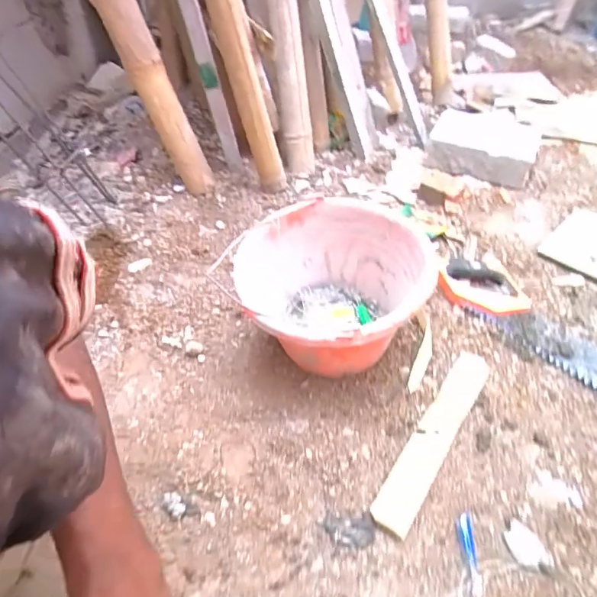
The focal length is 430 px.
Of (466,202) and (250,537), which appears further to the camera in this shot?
(466,202)

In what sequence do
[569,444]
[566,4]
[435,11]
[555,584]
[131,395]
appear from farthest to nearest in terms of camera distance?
[566,4]
[435,11]
[131,395]
[569,444]
[555,584]

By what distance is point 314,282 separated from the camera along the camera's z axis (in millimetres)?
667

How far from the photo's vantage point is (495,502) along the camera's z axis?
464 mm

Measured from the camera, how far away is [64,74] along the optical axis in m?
1.29

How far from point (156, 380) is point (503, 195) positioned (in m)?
0.73

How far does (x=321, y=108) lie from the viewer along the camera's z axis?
1054 mm

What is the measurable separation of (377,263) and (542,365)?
0.26 m

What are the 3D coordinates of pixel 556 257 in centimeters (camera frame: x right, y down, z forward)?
(44.0, -7.0, 73.8)

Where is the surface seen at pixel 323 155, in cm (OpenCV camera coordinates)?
(5.7, -33.1, 100.1)

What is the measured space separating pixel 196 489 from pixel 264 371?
17.9cm

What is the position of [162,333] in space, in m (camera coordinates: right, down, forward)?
(-0.202, 0.052, 0.646)

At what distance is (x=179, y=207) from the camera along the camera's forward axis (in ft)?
2.83

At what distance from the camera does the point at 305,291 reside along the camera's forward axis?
0.67 metres

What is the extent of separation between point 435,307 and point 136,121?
0.94 metres

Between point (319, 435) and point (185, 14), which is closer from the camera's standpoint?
point (319, 435)

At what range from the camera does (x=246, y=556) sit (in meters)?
0.45

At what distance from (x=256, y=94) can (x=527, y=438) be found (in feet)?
2.26

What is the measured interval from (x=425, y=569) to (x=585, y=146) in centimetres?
99.5

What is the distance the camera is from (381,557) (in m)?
0.43

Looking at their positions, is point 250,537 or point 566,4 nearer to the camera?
point 250,537

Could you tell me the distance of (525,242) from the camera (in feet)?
2.53

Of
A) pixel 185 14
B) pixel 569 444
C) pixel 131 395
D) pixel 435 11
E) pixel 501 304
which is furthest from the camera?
pixel 435 11
